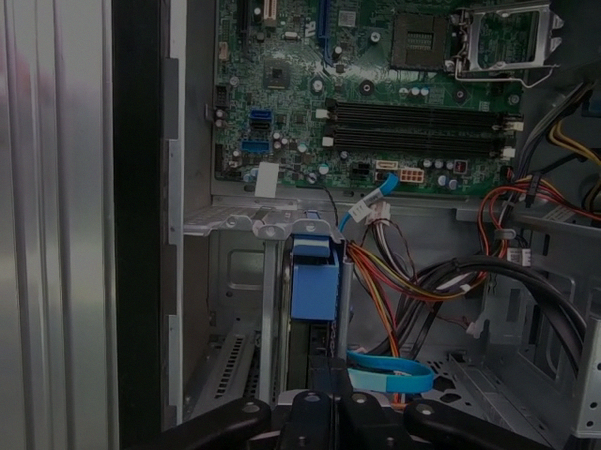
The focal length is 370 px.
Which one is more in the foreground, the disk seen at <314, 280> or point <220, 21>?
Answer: The disk seen at <314, 280>
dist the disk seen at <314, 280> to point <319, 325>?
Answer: 2.4cm
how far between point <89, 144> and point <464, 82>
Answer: 31.6cm
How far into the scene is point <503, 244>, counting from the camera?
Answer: 28.8cm
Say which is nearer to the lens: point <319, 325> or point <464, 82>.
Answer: Point <319, 325>
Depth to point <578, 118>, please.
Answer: 30.6cm
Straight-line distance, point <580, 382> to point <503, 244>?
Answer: 12.8cm
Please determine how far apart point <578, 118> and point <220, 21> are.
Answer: 30.3cm
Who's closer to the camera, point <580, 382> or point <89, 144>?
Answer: Point <580, 382>
